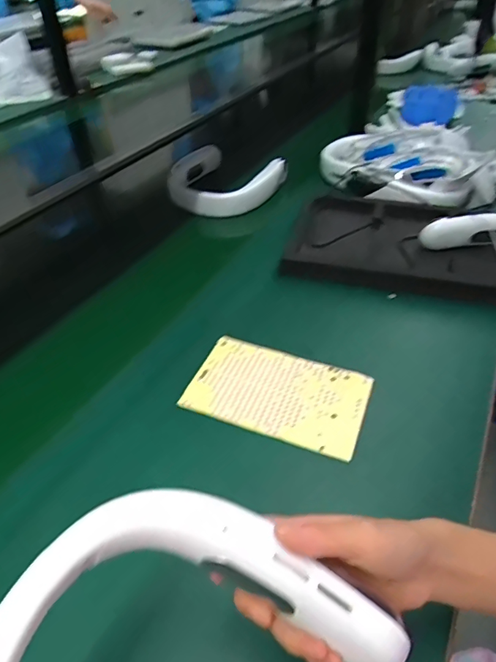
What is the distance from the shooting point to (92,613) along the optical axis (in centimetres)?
32.4

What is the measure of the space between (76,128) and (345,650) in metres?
1.568

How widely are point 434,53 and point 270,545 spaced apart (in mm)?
1671

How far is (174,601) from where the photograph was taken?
0.334 meters

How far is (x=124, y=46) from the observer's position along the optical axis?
1840 millimetres

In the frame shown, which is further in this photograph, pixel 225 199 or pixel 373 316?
pixel 225 199

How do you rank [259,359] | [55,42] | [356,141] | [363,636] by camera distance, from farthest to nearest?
[55,42]
[356,141]
[259,359]
[363,636]

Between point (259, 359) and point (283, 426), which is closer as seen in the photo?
point (283, 426)

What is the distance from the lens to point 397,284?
652 millimetres

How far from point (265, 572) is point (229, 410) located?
0.816 feet

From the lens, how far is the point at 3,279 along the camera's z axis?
1721 mm

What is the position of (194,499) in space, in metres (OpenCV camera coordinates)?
(-0.029, 0.091, 0.251)

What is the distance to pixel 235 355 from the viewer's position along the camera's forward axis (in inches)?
21.73

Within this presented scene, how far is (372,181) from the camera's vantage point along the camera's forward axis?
2.684 feet

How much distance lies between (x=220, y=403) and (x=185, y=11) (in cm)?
230.2

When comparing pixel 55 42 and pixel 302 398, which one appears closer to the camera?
pixel 302 398

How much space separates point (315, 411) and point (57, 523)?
0.998 ft

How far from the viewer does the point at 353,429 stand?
47.7cm

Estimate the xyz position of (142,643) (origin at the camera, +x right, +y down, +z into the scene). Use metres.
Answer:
(-0.073, 0.216, 0.322)

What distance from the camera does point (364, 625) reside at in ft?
0.827

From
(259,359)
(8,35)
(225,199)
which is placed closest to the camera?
(259,359)

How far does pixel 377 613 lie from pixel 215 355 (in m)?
0.344

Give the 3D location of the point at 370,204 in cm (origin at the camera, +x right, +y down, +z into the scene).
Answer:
(20.5, -21.1, 77.3)
